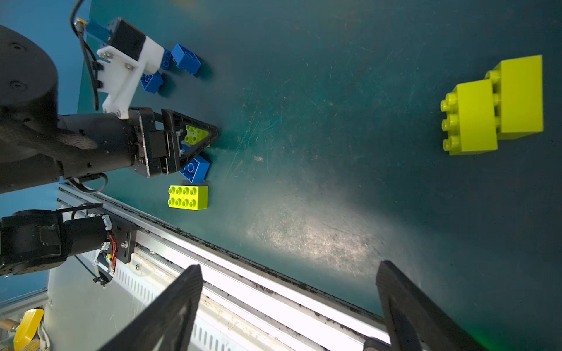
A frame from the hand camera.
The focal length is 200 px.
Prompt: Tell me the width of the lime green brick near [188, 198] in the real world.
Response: About 1.2 in.

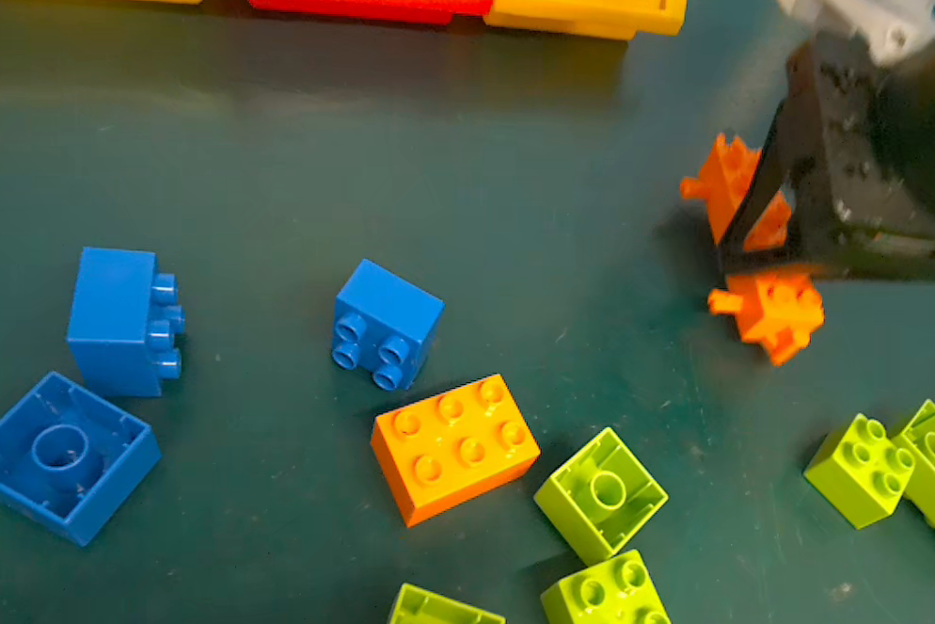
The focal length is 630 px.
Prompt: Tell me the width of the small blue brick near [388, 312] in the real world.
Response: About 1.3 in.

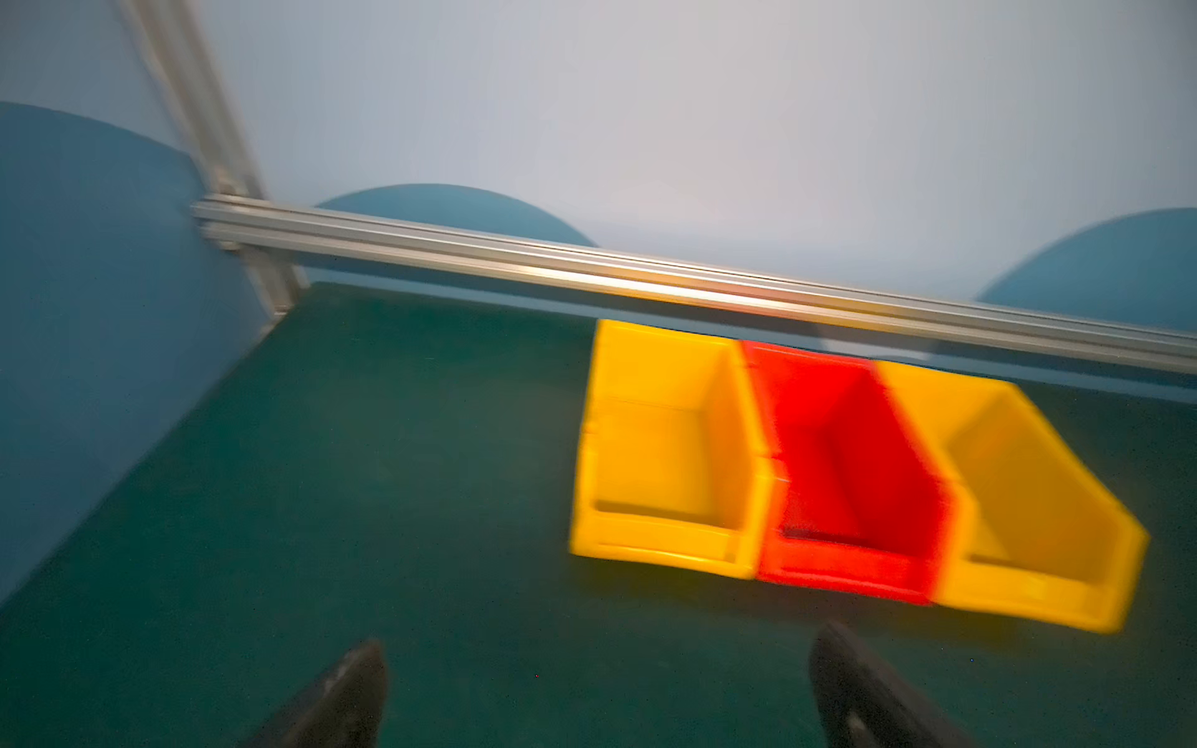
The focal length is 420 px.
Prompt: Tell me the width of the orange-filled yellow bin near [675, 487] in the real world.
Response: About 4.8 in.

